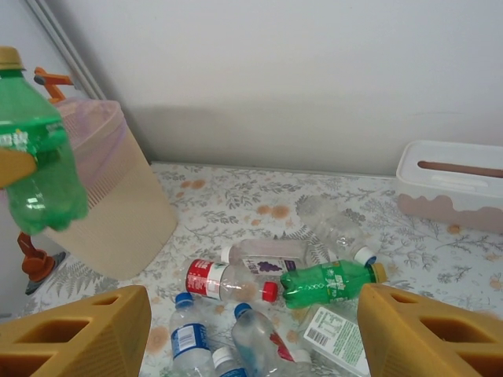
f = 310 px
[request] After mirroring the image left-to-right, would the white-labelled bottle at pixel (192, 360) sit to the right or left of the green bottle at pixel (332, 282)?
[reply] right
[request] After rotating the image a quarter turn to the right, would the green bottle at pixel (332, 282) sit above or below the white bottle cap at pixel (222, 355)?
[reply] below
